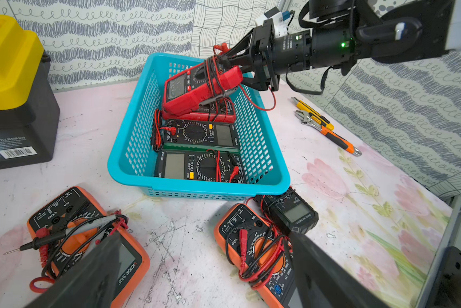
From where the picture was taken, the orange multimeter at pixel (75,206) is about 26 cm away.
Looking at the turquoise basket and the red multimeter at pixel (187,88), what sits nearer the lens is the turquoise basket.
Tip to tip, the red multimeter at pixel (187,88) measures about 17 cm.
